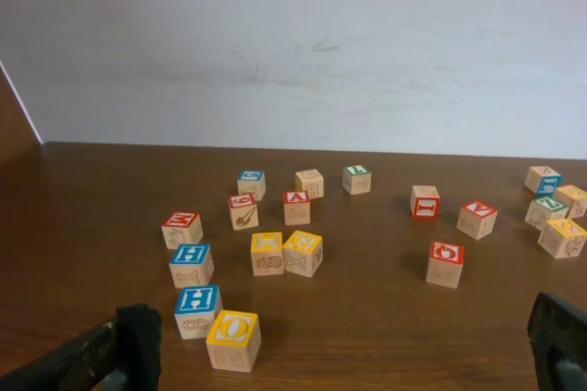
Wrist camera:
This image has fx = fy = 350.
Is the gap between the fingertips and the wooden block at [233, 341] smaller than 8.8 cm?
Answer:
no
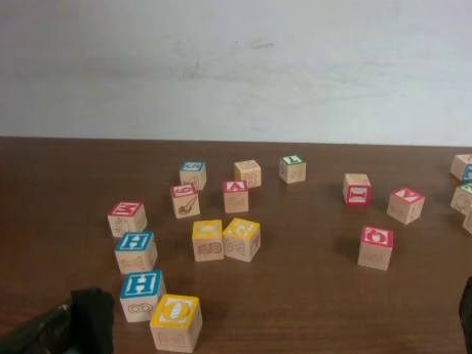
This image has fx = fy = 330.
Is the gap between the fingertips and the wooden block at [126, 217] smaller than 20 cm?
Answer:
no
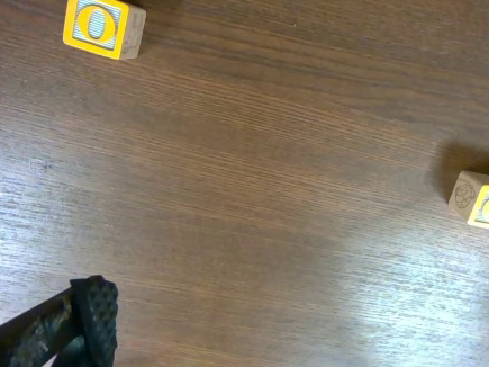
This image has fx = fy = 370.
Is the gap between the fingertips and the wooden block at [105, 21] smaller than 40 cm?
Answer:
yes
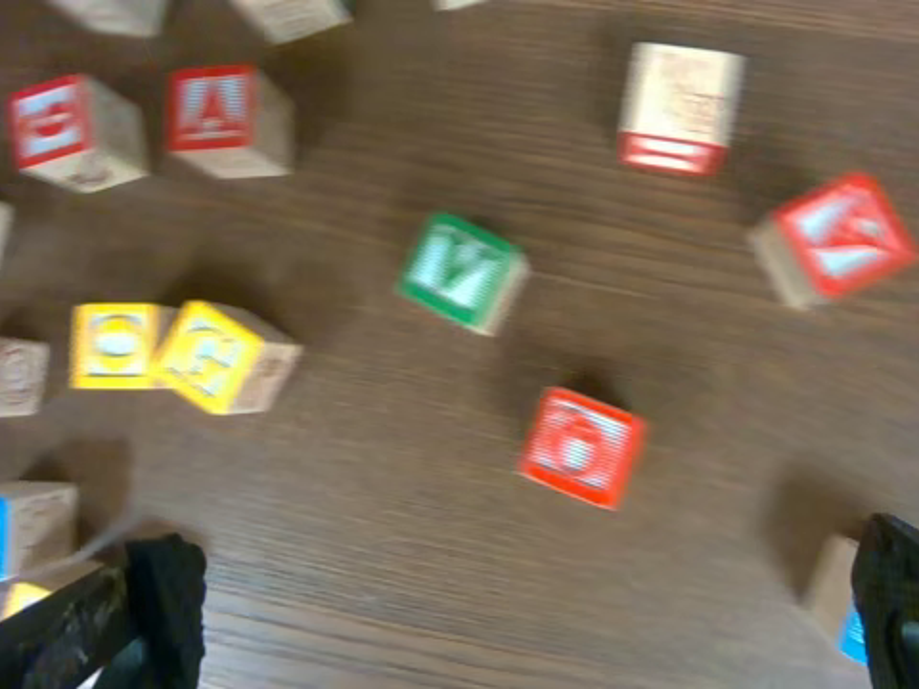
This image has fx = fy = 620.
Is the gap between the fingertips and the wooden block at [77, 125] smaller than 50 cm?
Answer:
yes
